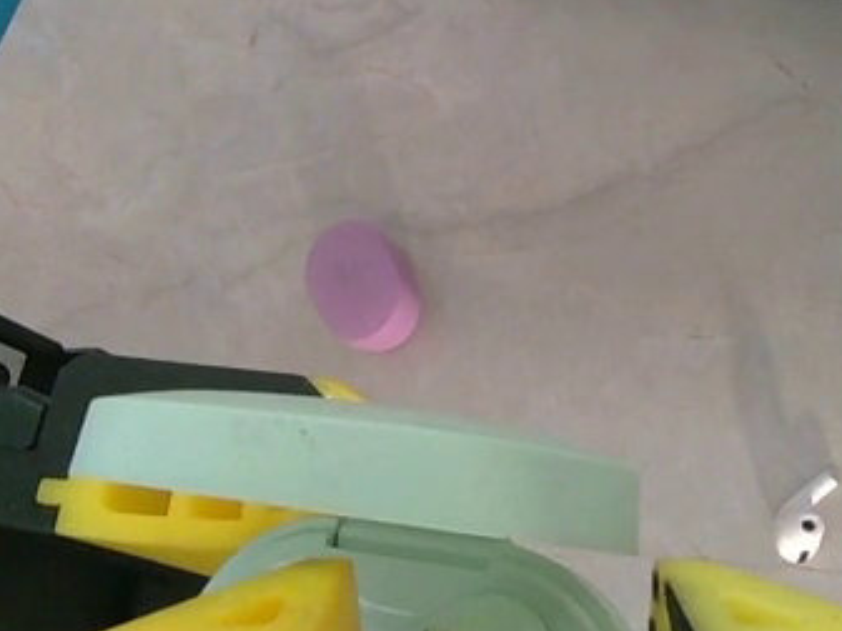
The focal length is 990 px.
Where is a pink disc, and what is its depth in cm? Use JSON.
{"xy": [364, 286], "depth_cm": 41.6}
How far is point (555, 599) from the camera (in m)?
0.105
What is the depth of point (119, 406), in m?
0.095
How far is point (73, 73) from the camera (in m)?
0.603
